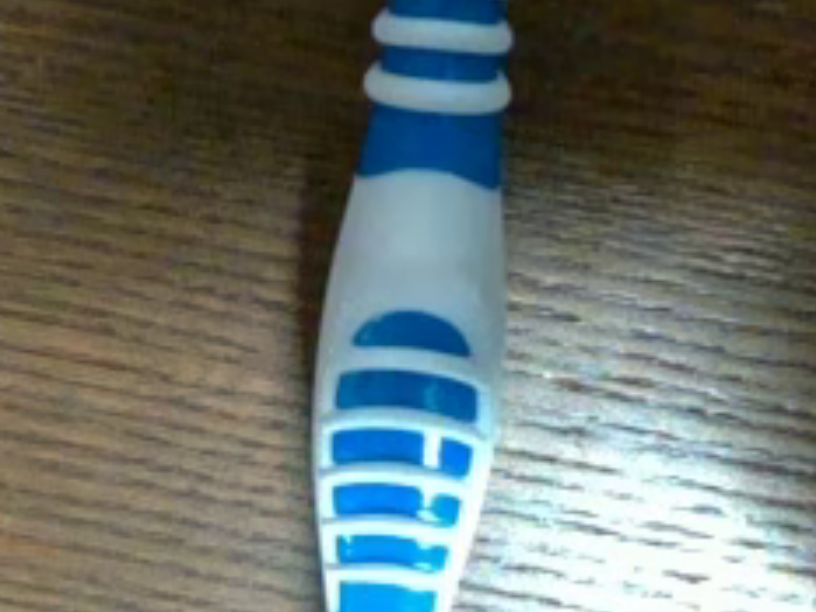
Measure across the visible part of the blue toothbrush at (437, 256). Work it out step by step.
True span ≈ 1.1 cm
Opposite edges: (337, 250), (501, 260)
Span in the image = √((501 - 337)² + (260 - 250)²) = 164 px
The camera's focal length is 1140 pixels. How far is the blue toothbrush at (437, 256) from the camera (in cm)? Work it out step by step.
Distance from the camera = focal length · true span / span in the image = 1140 · 1.1 / 164 = 7.6 cm
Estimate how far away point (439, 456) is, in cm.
7.9
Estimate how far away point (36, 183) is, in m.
0.087
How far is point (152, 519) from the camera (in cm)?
9.9
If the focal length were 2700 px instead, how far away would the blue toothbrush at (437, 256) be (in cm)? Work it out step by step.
Distance from the camera = focal length · true span / span in the image = 2700 · 1.1 / 164 = 18.1 cm
